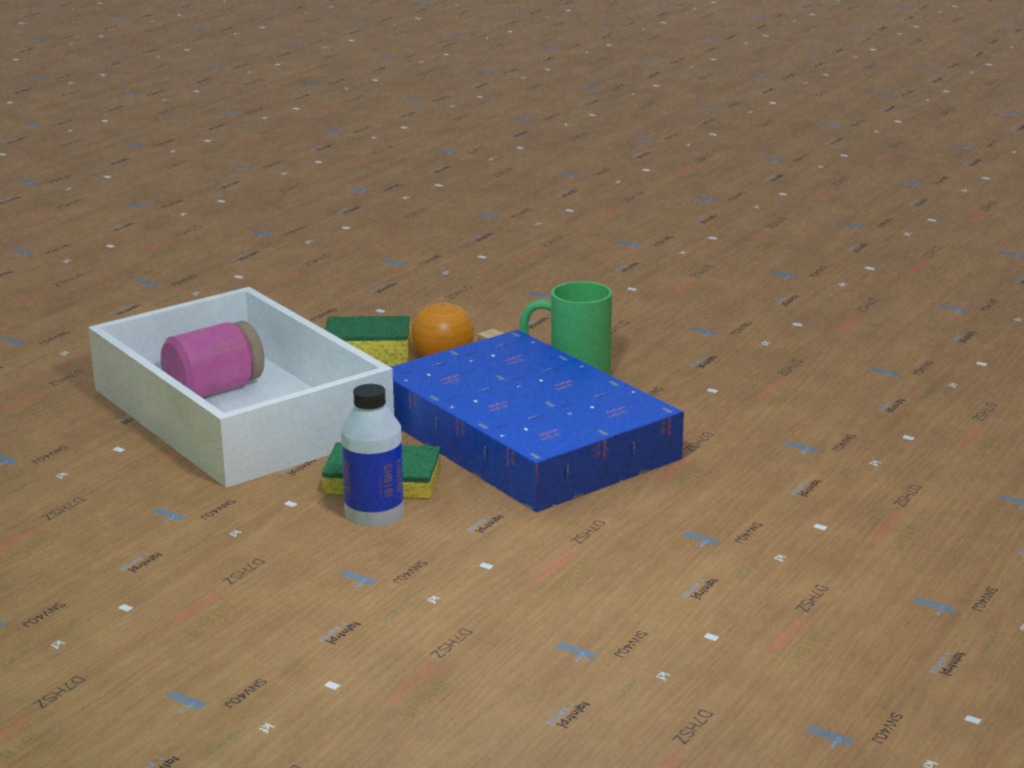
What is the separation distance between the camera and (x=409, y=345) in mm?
2049

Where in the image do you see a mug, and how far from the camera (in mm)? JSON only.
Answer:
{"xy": [578, 321], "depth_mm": 1931}

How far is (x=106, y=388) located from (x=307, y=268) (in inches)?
17.52

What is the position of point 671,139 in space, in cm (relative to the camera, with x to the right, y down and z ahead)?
(25.7, -39.4, 285.9)

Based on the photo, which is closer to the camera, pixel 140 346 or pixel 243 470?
pixel 243 470

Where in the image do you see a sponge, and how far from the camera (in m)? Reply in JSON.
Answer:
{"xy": [375, 336], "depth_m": 2.008}

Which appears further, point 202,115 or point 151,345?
point 202,115

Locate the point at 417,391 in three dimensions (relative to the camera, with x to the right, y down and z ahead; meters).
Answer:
(-0.098, 0.008, 1.832)

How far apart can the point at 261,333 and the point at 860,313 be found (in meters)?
0.725

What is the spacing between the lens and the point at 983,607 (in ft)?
5.050

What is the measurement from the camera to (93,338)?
1.940m

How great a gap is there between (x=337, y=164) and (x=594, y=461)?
3.786ft

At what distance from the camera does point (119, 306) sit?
2204mm

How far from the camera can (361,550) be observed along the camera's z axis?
1.638 m

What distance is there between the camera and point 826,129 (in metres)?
2.906

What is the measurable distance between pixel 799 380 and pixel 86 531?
799mm

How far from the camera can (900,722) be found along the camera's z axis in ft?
4.540

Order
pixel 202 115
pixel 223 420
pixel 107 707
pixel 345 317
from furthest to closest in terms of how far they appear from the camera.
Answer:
pixel 202 115 → pixel 345 317 → pixel 223 420 → pixel 107 707

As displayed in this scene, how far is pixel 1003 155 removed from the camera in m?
2.766
